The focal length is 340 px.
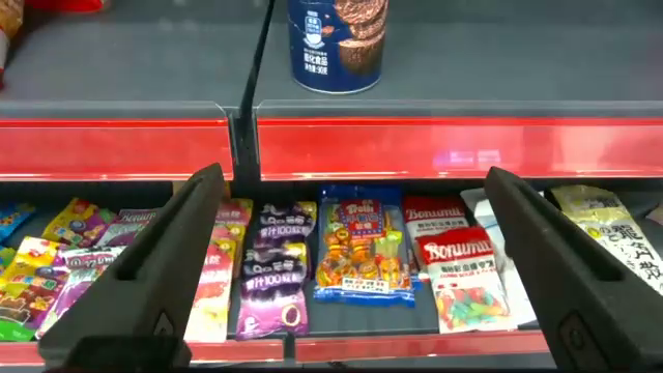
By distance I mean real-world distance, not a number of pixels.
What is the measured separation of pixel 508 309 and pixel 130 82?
1.923 feet

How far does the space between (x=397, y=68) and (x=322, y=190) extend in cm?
42.6

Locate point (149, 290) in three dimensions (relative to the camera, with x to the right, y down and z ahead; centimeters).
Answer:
(-4.0, 2.2, 7.7)

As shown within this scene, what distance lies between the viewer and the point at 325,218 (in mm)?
619

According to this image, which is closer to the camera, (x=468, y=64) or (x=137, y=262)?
(x=137, y=262)

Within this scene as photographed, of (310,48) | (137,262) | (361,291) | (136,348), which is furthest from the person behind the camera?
(361,291)

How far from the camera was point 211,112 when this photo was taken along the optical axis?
8.25 inches

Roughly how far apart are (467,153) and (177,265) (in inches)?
7.37

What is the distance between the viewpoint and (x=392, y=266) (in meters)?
0.56

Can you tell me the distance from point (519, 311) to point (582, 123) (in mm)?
429

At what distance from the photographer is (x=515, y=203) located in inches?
4.29

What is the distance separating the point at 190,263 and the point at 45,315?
63.3 cm

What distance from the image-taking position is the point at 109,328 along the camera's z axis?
0.223ft

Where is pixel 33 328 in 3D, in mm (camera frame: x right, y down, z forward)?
(-458, 211, 535)

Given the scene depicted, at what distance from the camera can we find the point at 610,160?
0.22 meters

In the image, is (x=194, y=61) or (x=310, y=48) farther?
(x=194, y=61)

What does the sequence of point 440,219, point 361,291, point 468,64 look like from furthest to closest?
1. point 440,219
2. point 361,291
3. point 468,64

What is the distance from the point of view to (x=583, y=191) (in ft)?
2.31

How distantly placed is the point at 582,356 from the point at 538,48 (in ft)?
0.91

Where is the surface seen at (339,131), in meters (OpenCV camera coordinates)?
(0.007, -0.038, 0.211)

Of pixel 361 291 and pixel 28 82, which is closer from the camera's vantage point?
pixel 28 82

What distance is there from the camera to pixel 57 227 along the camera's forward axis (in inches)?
25.20

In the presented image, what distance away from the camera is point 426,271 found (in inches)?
22.55
